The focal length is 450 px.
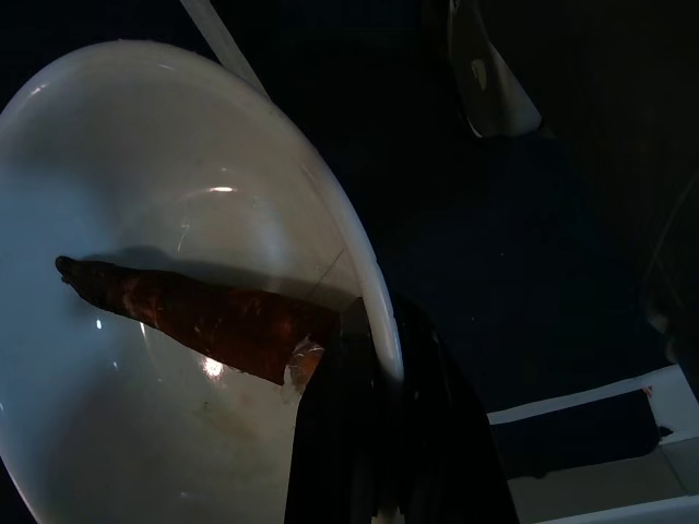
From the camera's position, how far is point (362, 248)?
7.4 centimetres

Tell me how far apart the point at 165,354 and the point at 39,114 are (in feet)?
0.285

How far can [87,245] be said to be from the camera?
15.2 cm

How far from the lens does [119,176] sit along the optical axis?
13.9cm

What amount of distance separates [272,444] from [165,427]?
0.148 ft

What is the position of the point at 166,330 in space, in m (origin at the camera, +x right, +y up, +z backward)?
(-0.062, -0.023, -0.146)

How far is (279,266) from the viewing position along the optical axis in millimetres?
128

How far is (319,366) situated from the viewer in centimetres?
7.9

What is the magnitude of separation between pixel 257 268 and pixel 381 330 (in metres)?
0.069

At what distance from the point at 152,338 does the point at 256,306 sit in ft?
0.201

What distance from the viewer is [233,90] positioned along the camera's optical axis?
0.266 ft

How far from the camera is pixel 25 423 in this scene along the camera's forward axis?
0.152 meters

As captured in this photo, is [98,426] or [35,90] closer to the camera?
[35,90]

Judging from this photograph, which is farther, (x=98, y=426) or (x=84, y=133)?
(x=98, y=426)

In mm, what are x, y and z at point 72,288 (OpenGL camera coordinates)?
(-101, -10, -158)

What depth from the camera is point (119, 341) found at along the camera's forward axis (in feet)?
0.548

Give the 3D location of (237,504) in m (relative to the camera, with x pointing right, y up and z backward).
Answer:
(-0.038, -0.079, -0.142)

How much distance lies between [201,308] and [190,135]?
5.2 centimetres

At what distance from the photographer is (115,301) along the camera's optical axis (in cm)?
14.3

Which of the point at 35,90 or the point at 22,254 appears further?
the point at 22,254

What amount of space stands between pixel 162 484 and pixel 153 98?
126 millimetres
